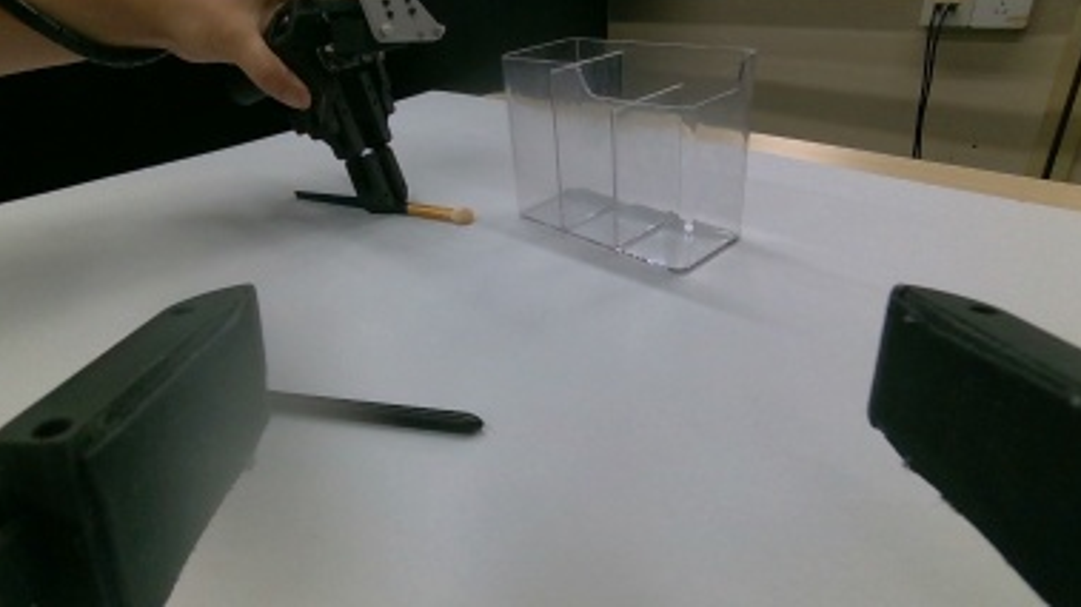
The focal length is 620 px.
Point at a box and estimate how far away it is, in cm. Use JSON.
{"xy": [628, 109], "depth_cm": 29.5}
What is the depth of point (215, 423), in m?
0.076
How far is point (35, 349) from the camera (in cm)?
30.9
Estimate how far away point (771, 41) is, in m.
1.503
